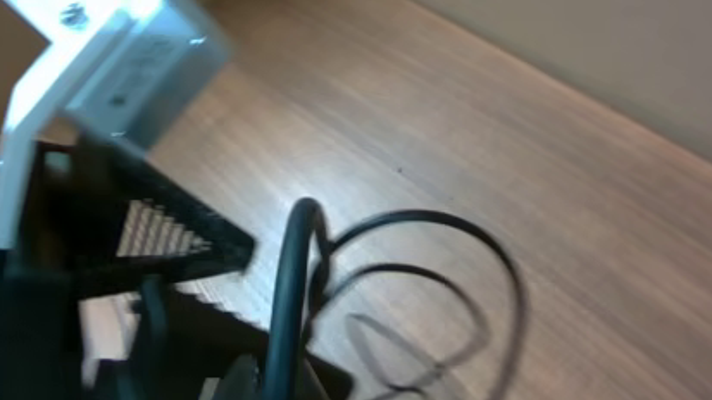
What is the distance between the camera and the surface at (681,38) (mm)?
615 mm.
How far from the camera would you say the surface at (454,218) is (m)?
0.655 m.
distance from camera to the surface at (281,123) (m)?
0.770 m.
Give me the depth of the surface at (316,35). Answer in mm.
868 mm.
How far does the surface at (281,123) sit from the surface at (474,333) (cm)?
37.4 cm.
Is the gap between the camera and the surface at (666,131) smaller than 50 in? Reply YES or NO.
YES.
